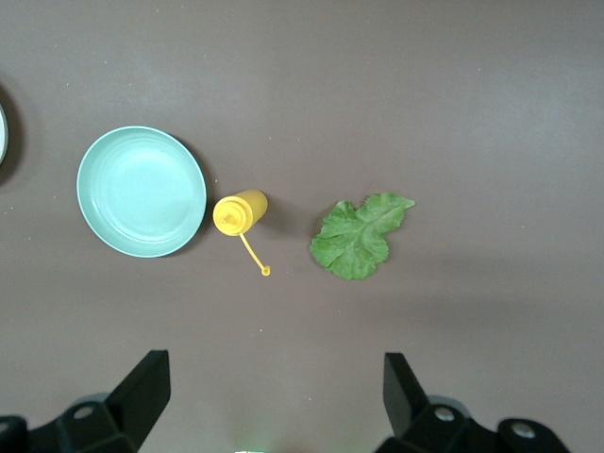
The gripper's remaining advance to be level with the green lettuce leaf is 40 cm.
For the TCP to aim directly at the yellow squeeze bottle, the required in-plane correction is 6 cm left and 5 cm up.
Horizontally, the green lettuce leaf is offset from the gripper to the right.
